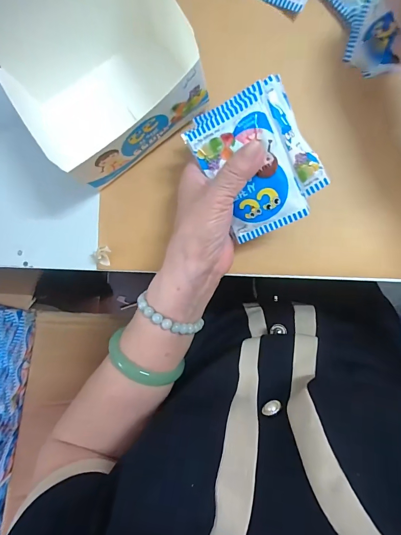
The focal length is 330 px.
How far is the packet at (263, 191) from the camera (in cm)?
27.5
